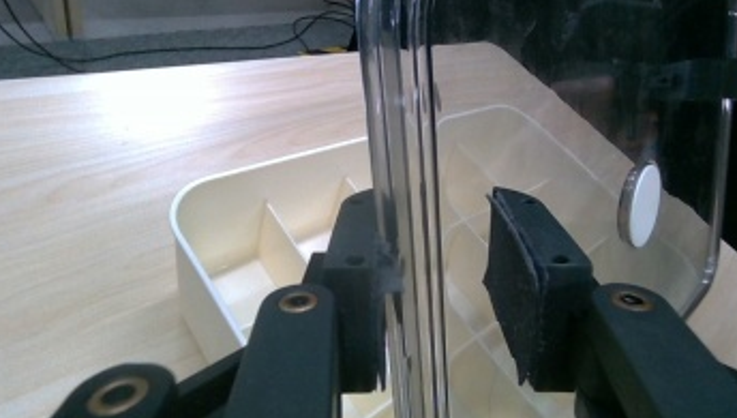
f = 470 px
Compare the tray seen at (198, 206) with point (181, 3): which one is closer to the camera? Closer: the tray seen at (198, 206)
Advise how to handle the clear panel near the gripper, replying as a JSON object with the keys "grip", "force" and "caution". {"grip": "pinch the edge between the two padded jaws", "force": "gentle but firm", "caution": "avoid scratching the clear surface or knocking it against nearby items"}
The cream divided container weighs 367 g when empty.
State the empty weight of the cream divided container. 367 g
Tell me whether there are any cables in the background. Yes, dark cables are visible at the top left, beyond the table.
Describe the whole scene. A black two-jawed gripper reaches over a cream container with dividers on a light wood-grain table. A transparent item with rounded edges and a round white piece on it stands upright between and beside the jaws. The area beyond the table includes a grey floor and a dark region at the upper right.
